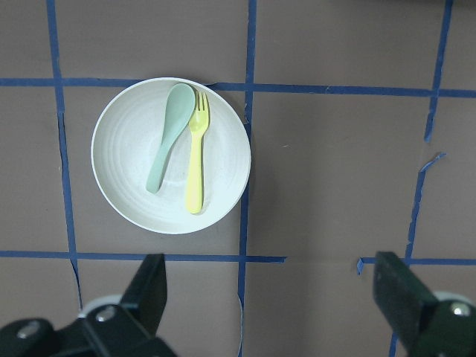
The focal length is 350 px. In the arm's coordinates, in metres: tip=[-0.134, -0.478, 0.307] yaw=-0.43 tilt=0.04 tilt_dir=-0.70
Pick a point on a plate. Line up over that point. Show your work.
Plate: at (129, 126)
Going straight down, the gripper lands at: (248, 159)
Offset right in the image: about -0.151 m
Offset up in the image: about 0.042 m
Image right, in the arm's axes = (cos(yaw), sin(yaw)) = (cos(-0.43), sin(-0.43)) = (0.909, -0.417)
Image up, in the arm's axes = (-sin(yaw), cos(yaw)) = (0.417, 0.909)
Move = offset right * image right + offset up * image up = -0.151 * (0.909, -0.417) + 0.042 * (0.417, 0.909) = (-0.120, 0.101) m
Goal = tip + move = (-0.134, -0.478) + (-0.120, 0.101) = (-0.254, -0.377) m
Distance to move = sqrt((-0.120)^2 + 0.101^2) = 0.157 m
Lined up already (within 0.02 m)? 0.157 >= 0.02, so no
